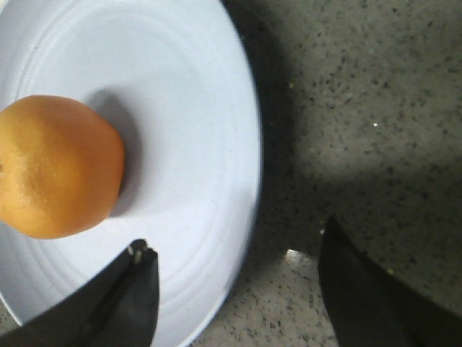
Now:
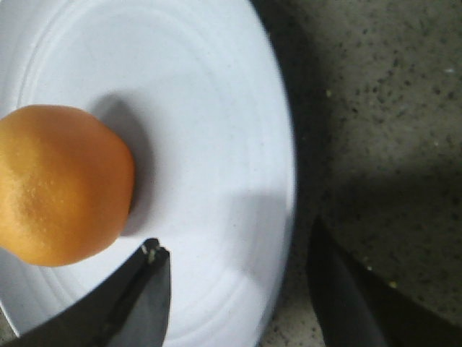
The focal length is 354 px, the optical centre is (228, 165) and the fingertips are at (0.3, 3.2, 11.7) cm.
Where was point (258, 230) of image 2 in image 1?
[233, 203]
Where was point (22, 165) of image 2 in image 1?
[27, 143]
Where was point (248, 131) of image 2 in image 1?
[225, 119]
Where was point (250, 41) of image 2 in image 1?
[226, 41]
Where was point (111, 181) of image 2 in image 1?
[105, 161]
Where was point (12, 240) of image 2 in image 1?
[15, 210]
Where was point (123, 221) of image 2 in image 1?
[114, 198]
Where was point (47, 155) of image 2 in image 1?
[49, 135]
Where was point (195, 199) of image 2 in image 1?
[179, 179]
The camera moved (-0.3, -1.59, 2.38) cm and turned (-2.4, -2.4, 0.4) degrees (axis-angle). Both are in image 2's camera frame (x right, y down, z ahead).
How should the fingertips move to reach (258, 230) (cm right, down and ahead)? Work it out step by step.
Same point in image 1: (233, 203)
Lens distortion: small
Without the rotation = (233, 203) rotated by (2.4, 2.4, -0.4) degrees = (248, 188)
Shift in y = 188 - 230 = -42 px
Pixels from centre = 188 - 165 = 23 px
Depth = (focal length × move down - pixels from centre × move ahead) / shift = (354 × (-1.59) - 23 × 2.38) / (-42) = (-562.86 - 54.74) / (-42) = -617.6 / (-42) = 14.7 cm
Right of the camera = (x - centre x) × depth / focal length = (258 - 228) × 14.7 / 354 = 1.2 cm
Down from the camera = (y - centre y) × depth / focal length = (230 - 165) × 14.7 / 354 = 2.7 cm
Offset = (right, down, depth) - fingertips = (1.2, 2.7, 14.7) - (0.3, 3.2, 11.7) = (0.9, -0.5, 3.0) cm
Between the fingers? no
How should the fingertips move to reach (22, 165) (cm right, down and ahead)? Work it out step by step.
Same point in image 1: (27, 143)
Lens distortion: small
Without the rotation = (27, 143) rotated by (2.4, 2.4, -0.4) degrees = (45, 130)
Shift in y = 130 - 165 = -35 px
Pixels from centre = 130 - 165 = -35 px
Depth = (focal length × move down - pixels from centre × move ahead) / shift = (354 × (-1.59) - (-35) × 2.38) / (-35) = (-562.86 - (-83.3)) / (-35) = -479.56 / (-35) = 13.7 cm
Right of the camera = (x - centre x) × depth / focal length = (22 - 228) × 13.7 / 354 = -8.0 cm
Down from the camera = (y - centre y) × depth / focal length = (165 - 165) × 13.7 / 354 = 0.0 cm
Offset = (right, down, depth) - fingertips = (-8.0, 0.0, 13.7) - (0.3, 3.2, 11.7) = (-8.3, -3.2, 2.0) cm
Between the fingers? no
